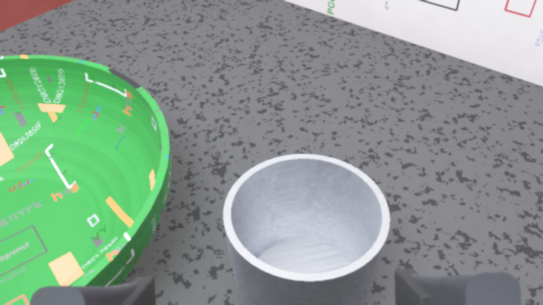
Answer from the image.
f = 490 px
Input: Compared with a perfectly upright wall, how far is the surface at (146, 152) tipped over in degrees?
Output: 35°
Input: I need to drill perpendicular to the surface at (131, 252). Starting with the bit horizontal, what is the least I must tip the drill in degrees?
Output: 6°
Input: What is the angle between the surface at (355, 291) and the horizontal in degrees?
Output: 88°
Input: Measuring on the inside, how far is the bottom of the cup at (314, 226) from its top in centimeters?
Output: 6.1 cm
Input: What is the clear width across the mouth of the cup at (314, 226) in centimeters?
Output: 6.8 cm
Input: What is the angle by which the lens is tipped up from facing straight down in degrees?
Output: 48°
